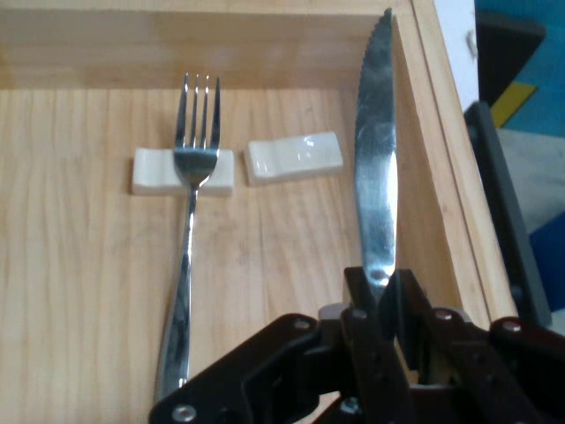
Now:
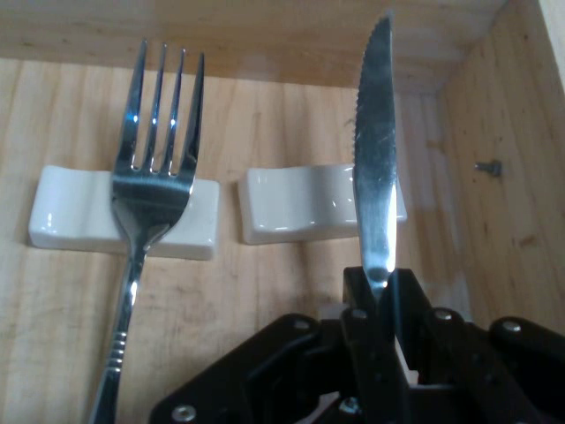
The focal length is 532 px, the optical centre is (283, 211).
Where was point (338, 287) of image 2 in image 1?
[306, 207]
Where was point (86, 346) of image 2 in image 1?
[168, 244]
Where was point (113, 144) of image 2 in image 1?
[168, 134]
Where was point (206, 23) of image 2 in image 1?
[217, 60]
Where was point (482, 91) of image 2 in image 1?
hidden
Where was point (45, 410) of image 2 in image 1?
[152, 277]
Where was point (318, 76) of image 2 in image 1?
[287, 83]
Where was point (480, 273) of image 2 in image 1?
hidden
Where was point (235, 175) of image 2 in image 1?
[241, 147]
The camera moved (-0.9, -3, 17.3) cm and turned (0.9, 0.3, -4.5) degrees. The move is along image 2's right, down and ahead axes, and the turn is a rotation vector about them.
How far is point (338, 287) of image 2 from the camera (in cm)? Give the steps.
Match in image 1: (306, 207)
Lens distortion: small
Without the rotation = (306, 207) rotated by (-0.9, -0.3, 4.5) degrees = (303, 217)
Disparity in y = 217 - 287 = -70 px
Pixels from centre = 217 - 211 = 6 px
Depth = (focal length × move down - pixels from centre × move ahead) / disparity = (532 × (-3) - 6 × 17.3) / (-70) = (-1596 - 103.8) / (-70) = -1699.8 / (-70) = 24.3 cm
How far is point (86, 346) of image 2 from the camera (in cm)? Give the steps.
Match in image 1: (168, 244)
Lens distortion: small
Without the rotation = (168, 244) rotated by (-0.9, -0.3, 4.5) degrees = (162, 243)
Disparity in y = 243 - 346 = -103 px
Pixels from centre = 243 - 211 = 32 px
Depth = (focal length × move down - pixels from centre × move ahead) / disparity = (532 × (-3) - 32 × 17.3) / (-103) = (-1596 - 553.6) / (-103) = -2149.6 / (-103) = 20.9 cm
